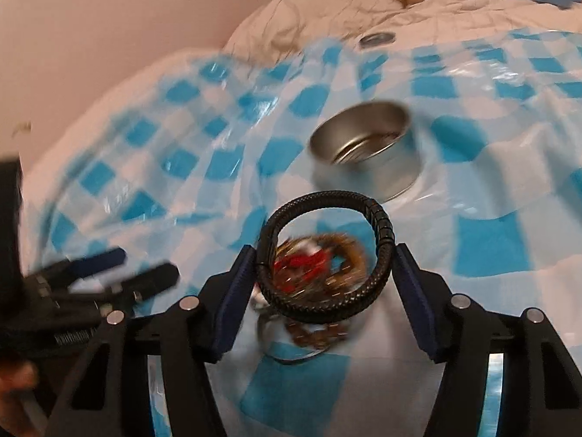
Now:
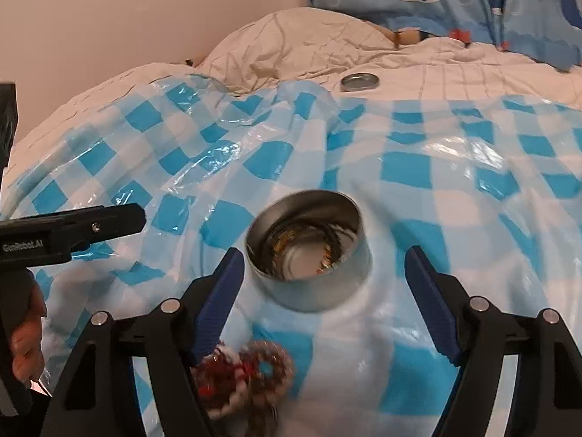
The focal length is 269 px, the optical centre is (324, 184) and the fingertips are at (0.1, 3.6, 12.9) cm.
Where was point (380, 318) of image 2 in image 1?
[438, 197]
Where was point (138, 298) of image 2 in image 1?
[200, 235]
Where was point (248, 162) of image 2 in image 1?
[291, 106]
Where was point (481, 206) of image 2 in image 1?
[505, 105]
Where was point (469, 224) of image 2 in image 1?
[497, 116]
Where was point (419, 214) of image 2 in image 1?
[453, 113]
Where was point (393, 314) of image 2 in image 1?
[449, 192]
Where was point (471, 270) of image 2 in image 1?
[506, 141]
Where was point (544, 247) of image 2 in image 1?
[568, 129]
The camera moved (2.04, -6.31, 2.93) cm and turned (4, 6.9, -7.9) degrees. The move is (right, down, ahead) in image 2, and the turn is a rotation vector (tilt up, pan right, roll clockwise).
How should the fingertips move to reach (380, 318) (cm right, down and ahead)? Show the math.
Match in image 1: (438, 197)
Lens distortion: too large to triangulate
Depth by eye ~ 17.2 cm
Right of the camera ~ 4.0 cm
Down from the camera ~ 9.6 cm
Offset = (right, down, depth) - fingertips = (4.0, 9.6, 17.2) - (0.1, 3.6, 12.9) = (3.9, 6.0, 4.3) cm
Is that point where the fingertips would close? no
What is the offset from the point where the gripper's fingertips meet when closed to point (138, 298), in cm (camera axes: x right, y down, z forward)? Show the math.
Match in image 1: (200, 235)
Lens distortion: too large to triangulate
Depth by eye ~ 19.7 cm
Right of the camera ~ -18.1 cm
Down from the camera ~ 11.1 cm
Offset = (right, down, depth) - fingertips = (-18.1, 11.1, 19.7) - (0.1, 3.6, 12.9) = (-18.2, 7.5, 6.8) cm
Is that point where the fingertips would close? no
